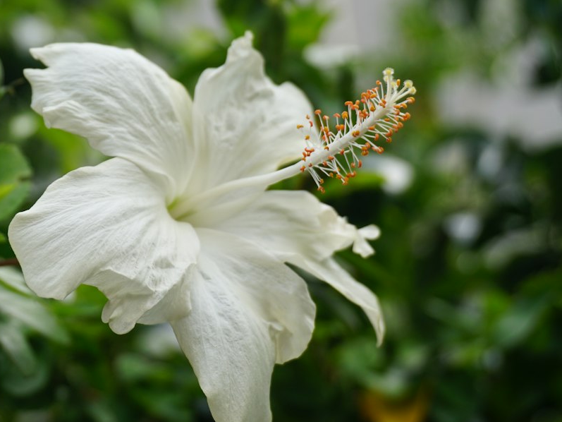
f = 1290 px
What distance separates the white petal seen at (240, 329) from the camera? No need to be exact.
34cm
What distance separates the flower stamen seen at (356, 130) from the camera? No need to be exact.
38cm
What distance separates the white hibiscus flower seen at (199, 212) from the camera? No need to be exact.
38cm
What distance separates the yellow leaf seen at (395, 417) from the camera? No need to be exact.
55cm
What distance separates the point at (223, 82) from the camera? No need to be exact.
38cm
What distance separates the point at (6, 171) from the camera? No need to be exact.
40cm
